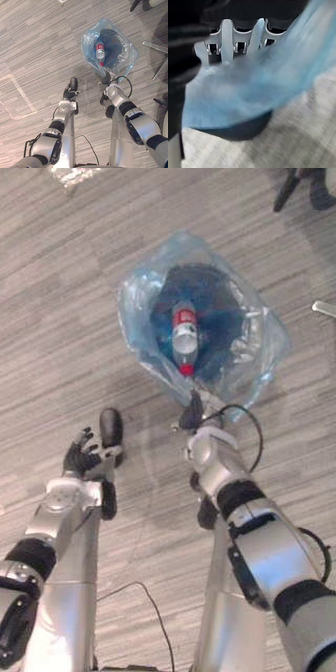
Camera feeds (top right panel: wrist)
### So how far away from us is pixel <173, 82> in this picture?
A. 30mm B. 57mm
B. 57mm

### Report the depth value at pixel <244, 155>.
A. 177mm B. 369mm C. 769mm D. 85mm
B. 369mm

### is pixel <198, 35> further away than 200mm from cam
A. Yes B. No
B. No

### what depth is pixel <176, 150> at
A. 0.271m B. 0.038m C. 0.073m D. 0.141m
C. 0.073m

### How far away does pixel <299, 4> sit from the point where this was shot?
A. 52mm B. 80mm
B. 80mm

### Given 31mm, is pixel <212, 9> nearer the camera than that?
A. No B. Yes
A. No

